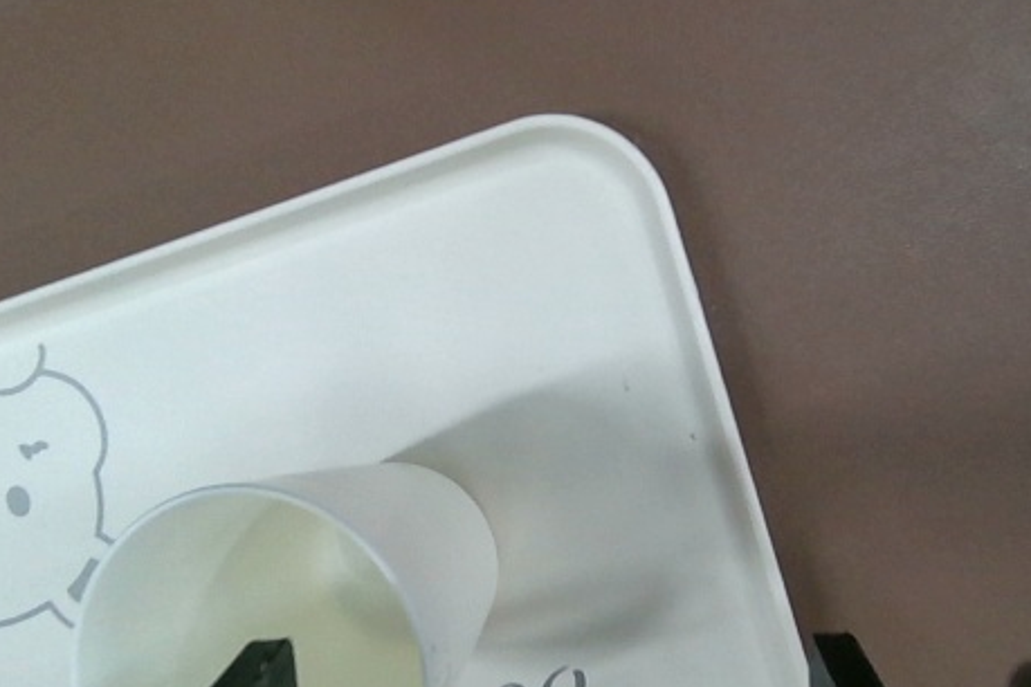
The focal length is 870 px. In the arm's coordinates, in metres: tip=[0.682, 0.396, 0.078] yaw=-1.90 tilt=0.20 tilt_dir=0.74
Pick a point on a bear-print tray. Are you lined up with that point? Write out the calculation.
Bear-print tray: at (477, 313)
Spot straight below the gripper: (617, 546)
Offset right in the picture: about -0.038 m
Offset up in the picture: about 0.064 m
Picture right, in the arm's axes = (cos(yaw), sin(yaw)) = (cos(-1.90), sin(-1.90)) = (-0.323, -0.946)
Picture up, in the arm's axes = (-sin(yaw), cos(yaw)) = (0.946, -0.323)
Move = offset right * picture right + offset up * picture up = -0.038 * (-0.323, -0.946) + 0.064 * (0.946, -0.323) = (0.073, 0.015) m
New position = tip + move = (0.682, 0.396) + (0.073, 0.015) = (0.755, 0.411) m
Length of the move = sqrt(0.073^2 + 0.015^2) = 0.075 m
Lined up (within 0.02 m)? 0.075 >= 0.02, so no
